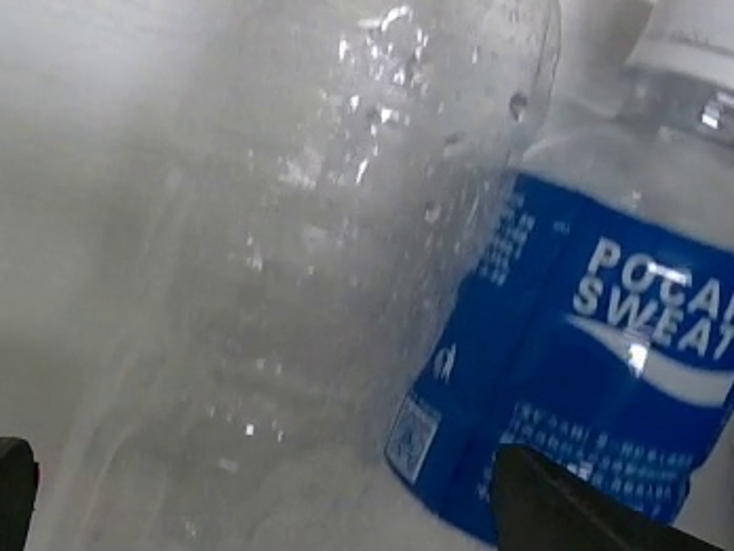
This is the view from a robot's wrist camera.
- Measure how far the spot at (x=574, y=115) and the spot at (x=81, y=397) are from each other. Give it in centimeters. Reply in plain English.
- The actual distance between the spot at (x=574, y=115) and the spot at (x=81, y=397) is close to 13.4 cm.
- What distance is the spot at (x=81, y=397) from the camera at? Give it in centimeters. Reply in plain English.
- The spot at (x=81, y=397) is at a depth of 19.7 cm.
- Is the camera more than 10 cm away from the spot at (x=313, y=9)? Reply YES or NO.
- YES
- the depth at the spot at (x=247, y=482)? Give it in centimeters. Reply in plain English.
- The range from the camera to the spot at (x=247, y=482) is 21.0 cm.
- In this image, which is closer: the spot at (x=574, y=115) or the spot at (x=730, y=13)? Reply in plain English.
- From the camera's viewpoint, the closer of the spot at (x=574, y=115) and the spot at (x=730, y=13) is the spot at (x=730, y=13).
